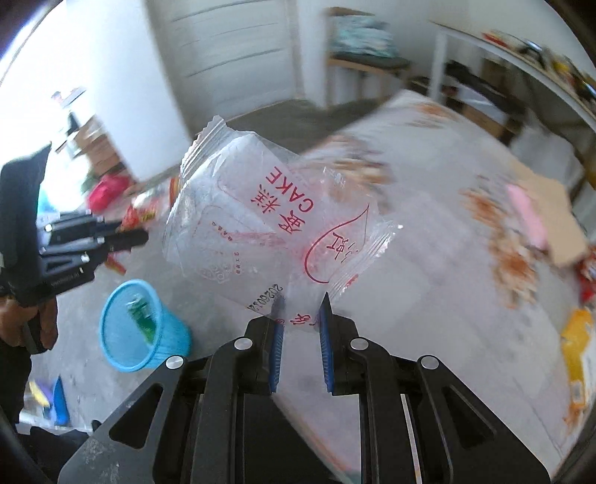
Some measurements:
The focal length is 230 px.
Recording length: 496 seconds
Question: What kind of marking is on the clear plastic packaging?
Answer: It has red printed lettering, including Chinese characters and the word "CAKE".

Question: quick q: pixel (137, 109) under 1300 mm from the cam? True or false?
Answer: true

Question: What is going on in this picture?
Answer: A black gripper holds up a clear plastic wrapper with red printing in a cluttered room, with a patterned cloth-like surface, a chair and other household items around it.

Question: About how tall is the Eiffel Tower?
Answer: About 330 metres

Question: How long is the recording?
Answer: The recording is 496 seconds long.

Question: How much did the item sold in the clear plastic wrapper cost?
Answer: The photo can't tell us what it cost.

